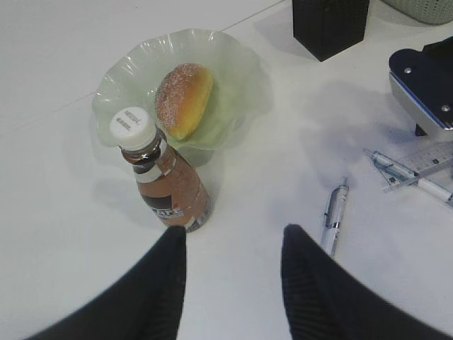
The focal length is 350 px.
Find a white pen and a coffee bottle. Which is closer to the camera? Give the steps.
White pen: at (335, 210), depth ≈ 35.7 cm
Coffee bottle: at (172, 189), depth ≈ 31.2 cm
Comparison: 31.2 < 35.7
Answer: coffee bottle
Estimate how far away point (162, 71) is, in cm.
49.7
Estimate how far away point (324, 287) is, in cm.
8.1
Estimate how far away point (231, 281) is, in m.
0.347
